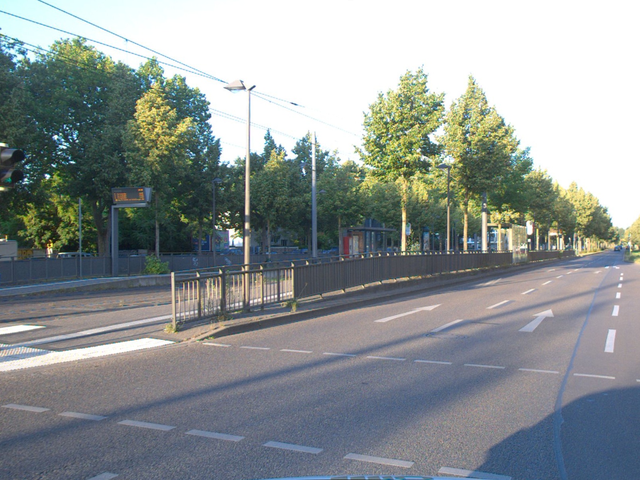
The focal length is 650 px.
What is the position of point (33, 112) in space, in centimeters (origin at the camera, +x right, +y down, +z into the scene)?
(-1741, -741, 3998)

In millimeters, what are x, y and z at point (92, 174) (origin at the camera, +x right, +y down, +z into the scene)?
(-14291, -3921, 41208)

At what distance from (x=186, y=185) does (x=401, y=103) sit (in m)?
31.2

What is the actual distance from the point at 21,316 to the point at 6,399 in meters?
7.97

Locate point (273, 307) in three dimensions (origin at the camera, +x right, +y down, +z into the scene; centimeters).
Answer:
(-103, 145, 1449)

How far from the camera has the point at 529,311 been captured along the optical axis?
1568 cm

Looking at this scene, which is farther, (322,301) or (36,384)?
(322,301)

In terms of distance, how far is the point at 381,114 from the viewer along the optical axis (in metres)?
23.4

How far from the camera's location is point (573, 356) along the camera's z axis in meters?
9.28

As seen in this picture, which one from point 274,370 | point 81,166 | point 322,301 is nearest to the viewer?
point 274,370

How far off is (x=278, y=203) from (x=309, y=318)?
22861mm

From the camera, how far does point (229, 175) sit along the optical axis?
6131 centimetres

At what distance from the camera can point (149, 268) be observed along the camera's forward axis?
28359mm

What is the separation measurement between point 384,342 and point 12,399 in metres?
5.71

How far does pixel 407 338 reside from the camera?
10877mm

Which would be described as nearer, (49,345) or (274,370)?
(274,370)

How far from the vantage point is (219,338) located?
10.9 metres

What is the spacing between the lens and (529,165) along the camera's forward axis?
41.9 metres

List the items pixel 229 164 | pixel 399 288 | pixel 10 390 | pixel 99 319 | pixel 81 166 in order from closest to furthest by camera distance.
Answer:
1. pixel 10 390
2. pixel 99 319
3. pixel 399 288
4. pixel 81 166
5. pixel 229 164

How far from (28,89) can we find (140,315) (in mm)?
32526

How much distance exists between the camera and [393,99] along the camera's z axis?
23175mm

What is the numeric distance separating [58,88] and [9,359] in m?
40.9

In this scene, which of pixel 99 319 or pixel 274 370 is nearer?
pixel 274 370
